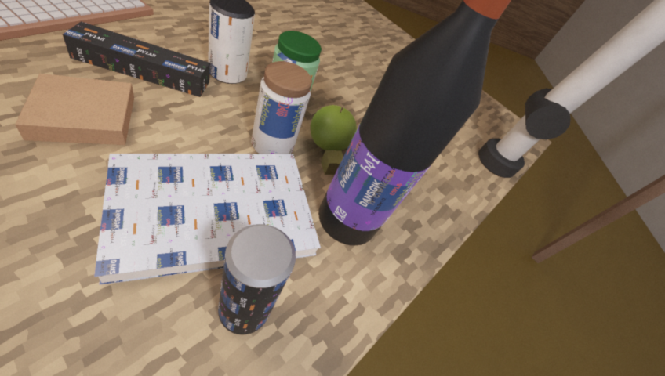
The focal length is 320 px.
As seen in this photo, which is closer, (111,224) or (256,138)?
(111,224)

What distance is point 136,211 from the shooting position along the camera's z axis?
34.9 cm

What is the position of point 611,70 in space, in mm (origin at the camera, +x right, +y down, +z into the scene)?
(411, -173, 475)

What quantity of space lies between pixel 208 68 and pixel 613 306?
7.023ft

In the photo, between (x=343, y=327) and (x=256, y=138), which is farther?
(x=256, y=138)

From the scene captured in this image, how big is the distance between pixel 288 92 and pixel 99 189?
0.811ft

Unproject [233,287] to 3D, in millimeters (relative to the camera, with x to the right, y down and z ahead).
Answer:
(-75, 75, 243)

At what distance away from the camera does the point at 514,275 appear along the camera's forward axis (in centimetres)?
156.8

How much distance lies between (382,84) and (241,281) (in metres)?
0.205

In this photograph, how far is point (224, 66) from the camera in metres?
0.529

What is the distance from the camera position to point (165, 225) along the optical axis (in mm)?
350

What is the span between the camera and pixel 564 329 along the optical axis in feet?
4.783

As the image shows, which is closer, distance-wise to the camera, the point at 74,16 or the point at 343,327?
the point at 343,327

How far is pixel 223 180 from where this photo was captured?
16.09 inches

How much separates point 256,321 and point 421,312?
1142 mm

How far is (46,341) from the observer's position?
276 millimetres

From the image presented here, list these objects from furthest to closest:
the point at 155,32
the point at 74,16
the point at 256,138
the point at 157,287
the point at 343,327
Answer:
the point at 155,32 → the point at 74,16 → the point at 256,138 → the point at 343,327 → the point at 157,287

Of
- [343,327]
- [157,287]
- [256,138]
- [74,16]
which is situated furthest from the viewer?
[74,16]

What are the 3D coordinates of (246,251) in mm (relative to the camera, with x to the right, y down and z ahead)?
(-64, 47, 239)

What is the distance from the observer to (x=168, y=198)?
1.215 ft

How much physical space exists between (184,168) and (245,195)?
8.3 cm

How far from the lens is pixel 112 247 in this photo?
1.048ft

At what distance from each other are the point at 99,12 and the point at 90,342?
21.26 inches
